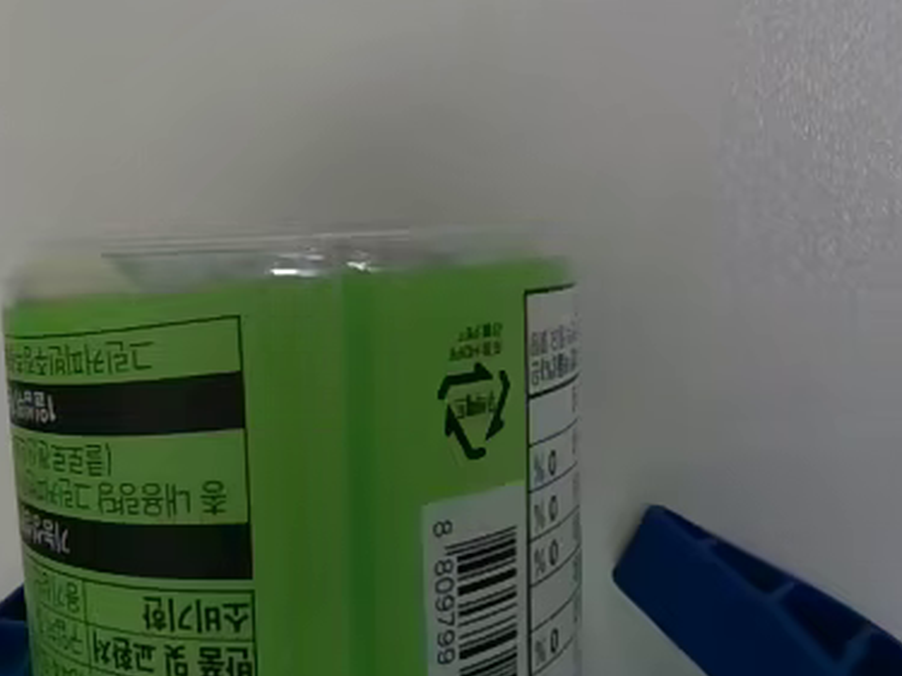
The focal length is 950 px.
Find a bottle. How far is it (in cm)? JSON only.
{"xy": [287, 657], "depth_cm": 8.1}
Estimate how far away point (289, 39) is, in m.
0.142
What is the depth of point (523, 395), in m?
0.089
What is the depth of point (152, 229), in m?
0.153
